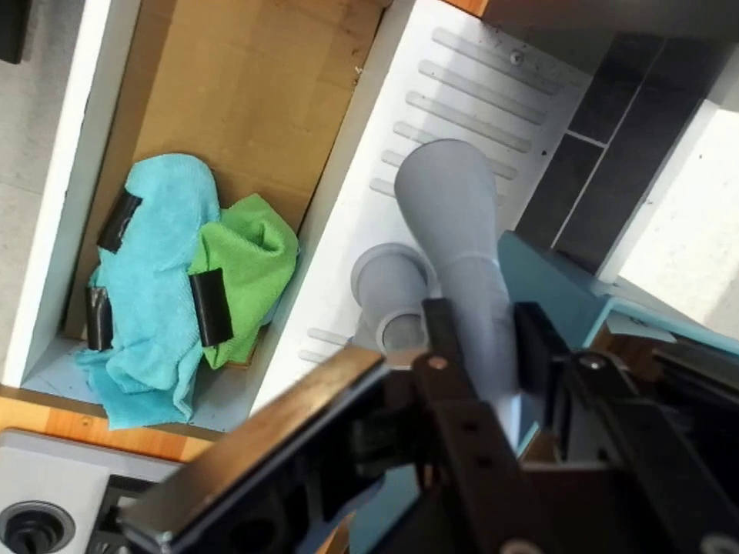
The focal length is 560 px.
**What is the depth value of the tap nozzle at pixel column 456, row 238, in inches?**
It's 7.1 in away.

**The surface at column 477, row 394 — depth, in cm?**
The surface at column 477, row 394 sits about 10.6 cm away.

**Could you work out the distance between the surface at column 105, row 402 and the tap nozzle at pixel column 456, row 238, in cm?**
About 31.3 cm.

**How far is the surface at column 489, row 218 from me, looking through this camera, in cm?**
Somewhere near 18.8 cm.

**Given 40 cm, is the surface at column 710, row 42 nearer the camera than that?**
Yes.

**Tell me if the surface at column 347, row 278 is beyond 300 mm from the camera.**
Yes.

